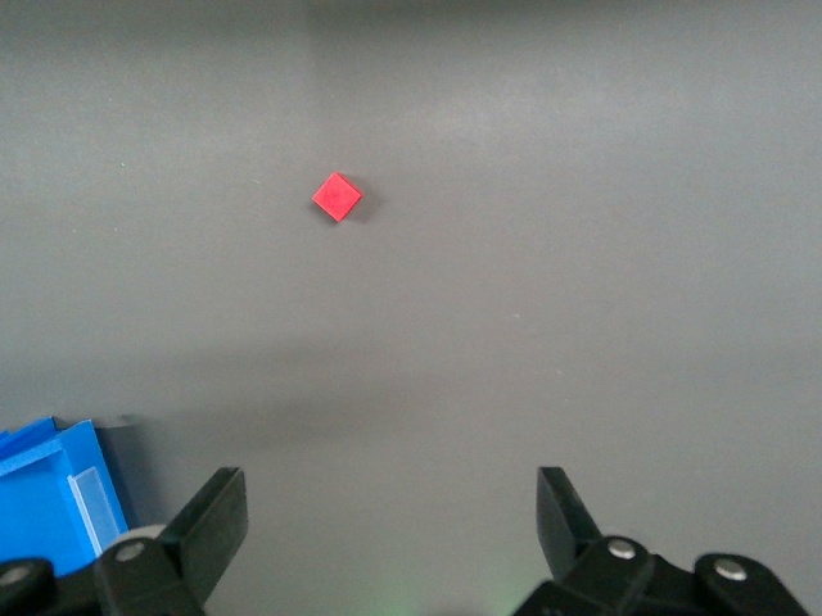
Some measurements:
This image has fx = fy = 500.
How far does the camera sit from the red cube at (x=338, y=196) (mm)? 498 millimeters
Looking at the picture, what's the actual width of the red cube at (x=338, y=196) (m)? 0.039 meters
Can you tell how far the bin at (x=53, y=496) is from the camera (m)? 0.583 meters
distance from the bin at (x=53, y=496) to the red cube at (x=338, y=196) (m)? 0.493 meters
